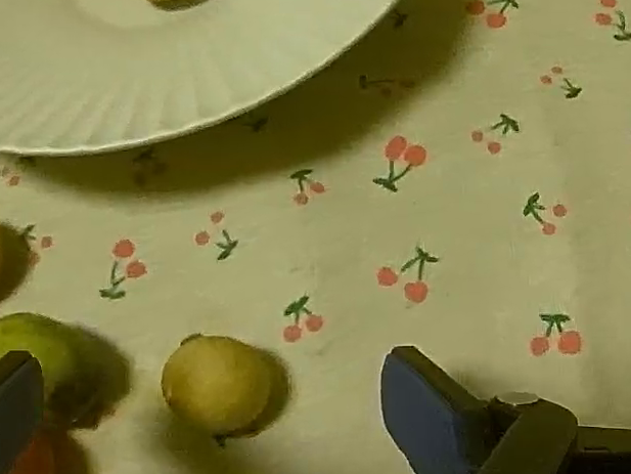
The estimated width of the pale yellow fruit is 3 centimetres.
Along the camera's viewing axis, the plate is 24 centimetres out.
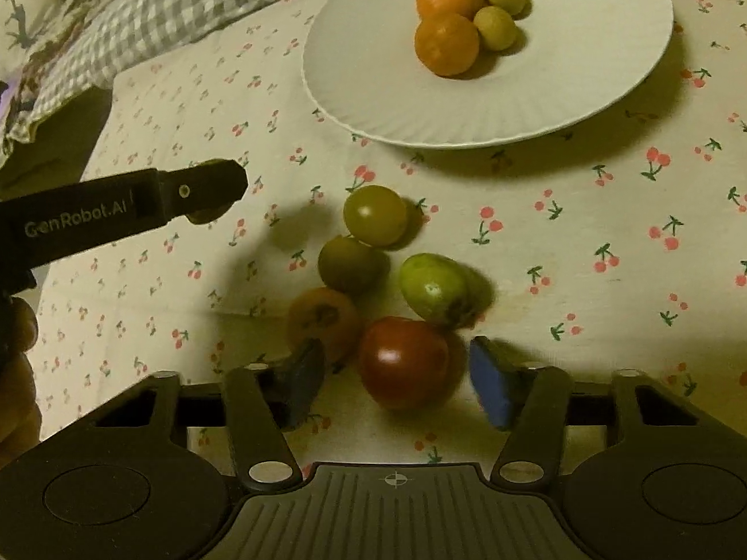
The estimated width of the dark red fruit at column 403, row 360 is 4 centimetres.
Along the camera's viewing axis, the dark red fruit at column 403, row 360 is 16 centimetres out.
